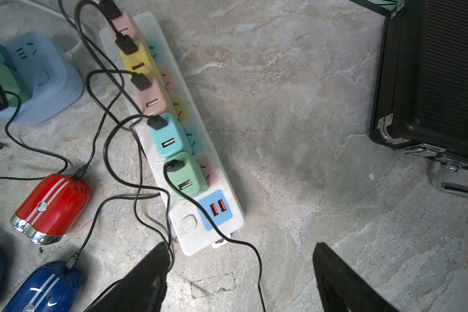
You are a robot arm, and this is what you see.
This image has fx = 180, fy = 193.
1. If the robot visits the white power strip near x=195, y=238 first and then the corded red shaver near x=48, y=213, which way does it travel between them, right or left?
left
2. If the image were flipped horizontally, which would be further left, the white power strip near x=195, y=238 or the corded red shaver near x=48, y=213?
the white power strip
